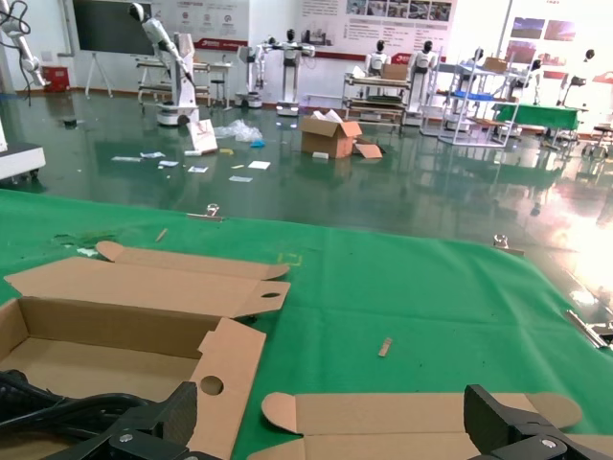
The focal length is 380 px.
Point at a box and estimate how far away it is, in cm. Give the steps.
Position in the image: (330, 138)
Edge pixels: (302, 135), (352, 140)
Size in pixels = √((352 − 302)² + (140 − 135)²) = 50 px
Actual size ≈ 54.6 cm
Distance from the camera = focal length × actual size / size in pixels = 380 × 54.6 / 50 = 415.0 cm
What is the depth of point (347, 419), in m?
0.347
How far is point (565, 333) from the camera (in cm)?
48.9
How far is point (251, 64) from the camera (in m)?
5.407
